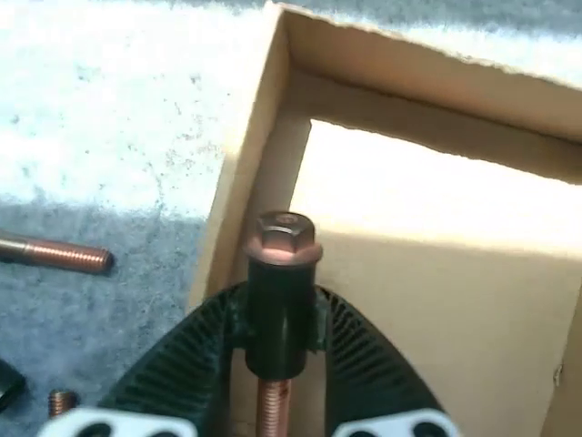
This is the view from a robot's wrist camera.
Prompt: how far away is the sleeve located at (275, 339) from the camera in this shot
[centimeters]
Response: That's 10.6 cm.

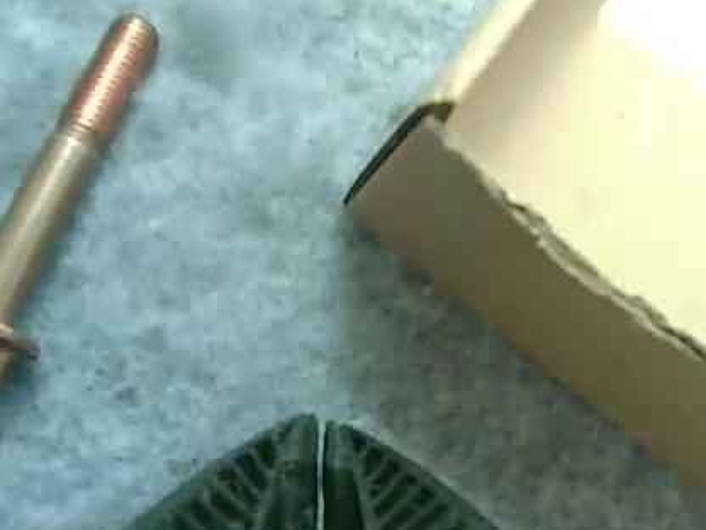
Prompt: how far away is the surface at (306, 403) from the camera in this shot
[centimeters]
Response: That's 14.5 cm.

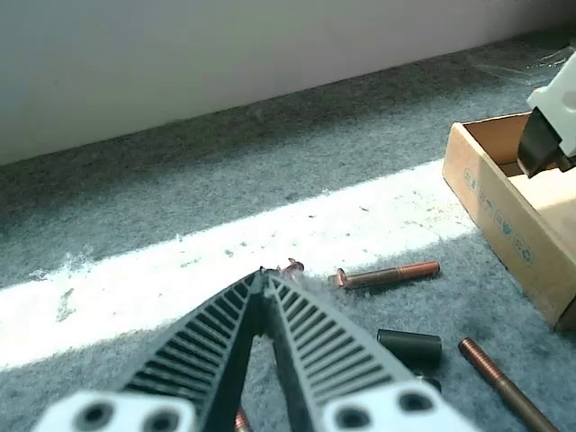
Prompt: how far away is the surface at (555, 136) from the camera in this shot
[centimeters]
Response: That's 21.4 cm.

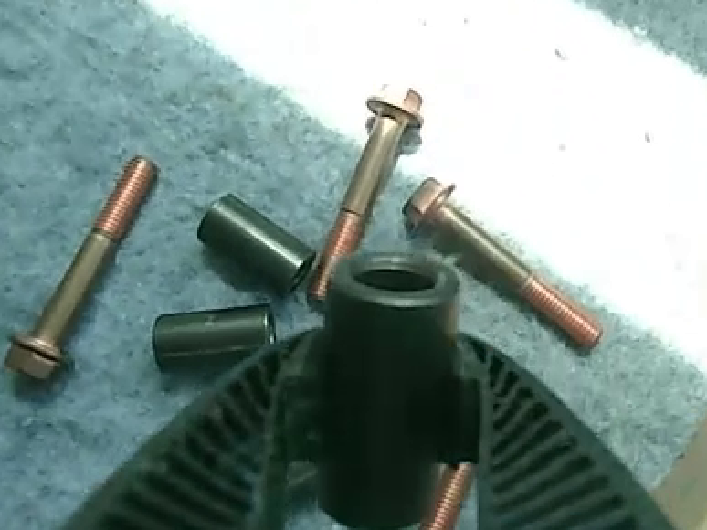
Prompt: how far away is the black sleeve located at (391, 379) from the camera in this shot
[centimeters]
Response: That's 11.9 cm.

